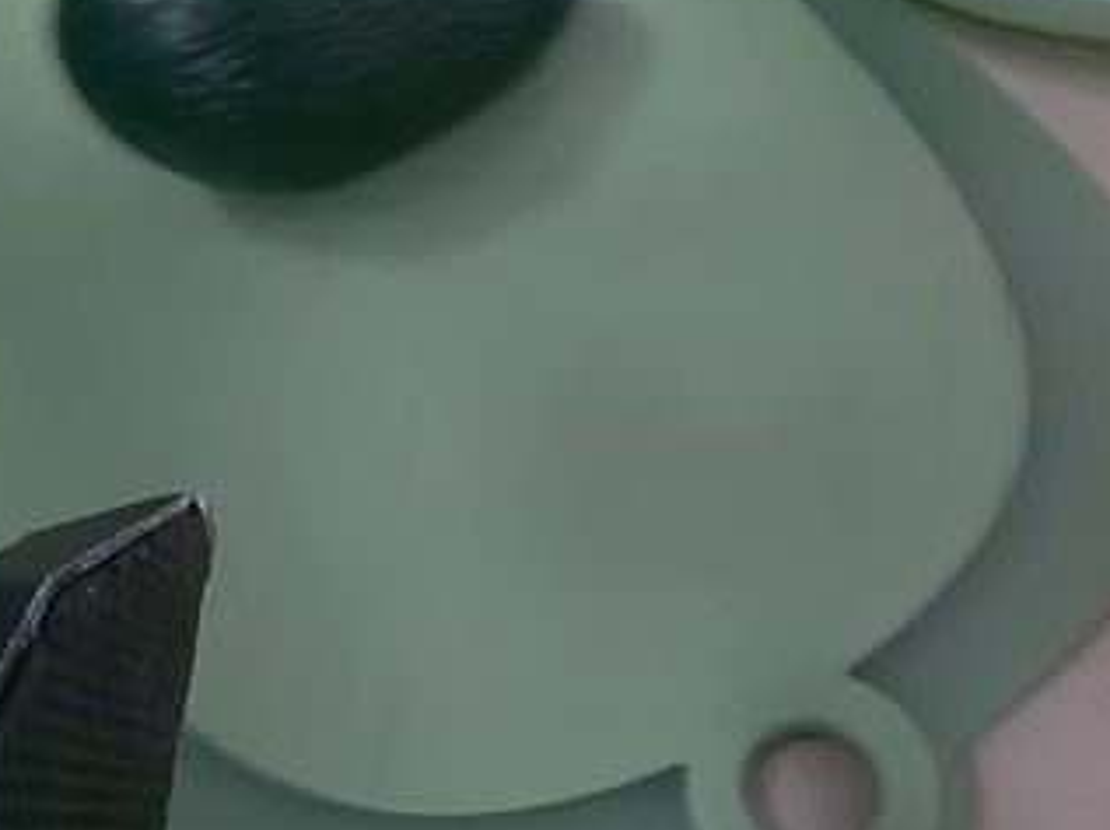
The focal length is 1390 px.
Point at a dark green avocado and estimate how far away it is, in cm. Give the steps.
Pixel: (288, 12)
Edges: (57, 17), (565, 17)
Size in pixels = 565 - 57 = 508 px
Physical size: about 8.5 cm
Depth = focal length * physical size / size in pixels = 1390 * 8.5 / 508 = 23.3 cm
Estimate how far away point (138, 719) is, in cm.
8.4
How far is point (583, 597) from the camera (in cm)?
20.1
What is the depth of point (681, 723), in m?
0.189
